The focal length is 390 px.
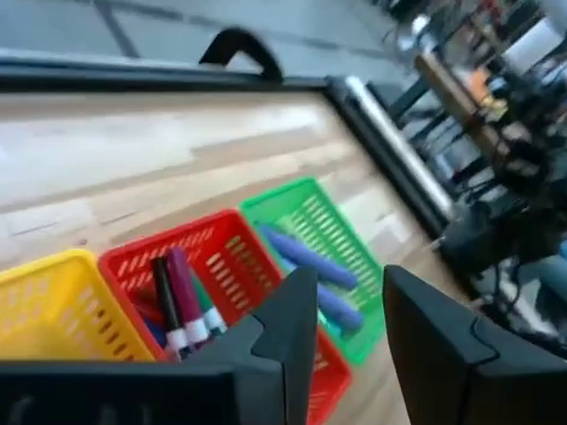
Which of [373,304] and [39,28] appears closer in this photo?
[373,304]

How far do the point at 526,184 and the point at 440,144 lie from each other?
7.229 ft

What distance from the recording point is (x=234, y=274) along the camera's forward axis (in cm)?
30.9

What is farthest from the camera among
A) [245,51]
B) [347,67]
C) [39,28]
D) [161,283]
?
[347,67]

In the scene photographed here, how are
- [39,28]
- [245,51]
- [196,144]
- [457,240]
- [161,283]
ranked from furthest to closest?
[39,28] > [457,240] > [245,51] > [196,144] > [161,283]

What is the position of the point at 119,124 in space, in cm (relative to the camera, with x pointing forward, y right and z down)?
(35.9, -14.3, -7.8)

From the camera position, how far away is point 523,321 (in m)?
0.57

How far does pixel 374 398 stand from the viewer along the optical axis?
35.1 centimetres

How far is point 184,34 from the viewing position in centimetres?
219.7

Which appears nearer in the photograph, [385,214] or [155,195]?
[155,195]

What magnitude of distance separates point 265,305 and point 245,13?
308.3cm

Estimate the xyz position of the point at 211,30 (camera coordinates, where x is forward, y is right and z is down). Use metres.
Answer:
(2.391, -0.422, -1.084)

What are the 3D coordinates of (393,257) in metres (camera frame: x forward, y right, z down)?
(0.505, 0.145, 0.059)

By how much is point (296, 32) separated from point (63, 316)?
3.36 metres

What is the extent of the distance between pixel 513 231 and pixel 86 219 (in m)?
0.52

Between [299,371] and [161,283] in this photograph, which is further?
[161,283]

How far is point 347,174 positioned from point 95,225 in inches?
13.86

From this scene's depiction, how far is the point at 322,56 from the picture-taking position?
124.38 inches

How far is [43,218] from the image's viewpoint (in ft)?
0.90

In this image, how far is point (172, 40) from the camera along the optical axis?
208.4 centimetres

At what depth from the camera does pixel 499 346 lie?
0.06 m

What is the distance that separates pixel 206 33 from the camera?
233.3 cm

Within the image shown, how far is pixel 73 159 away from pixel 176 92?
153 millimetres
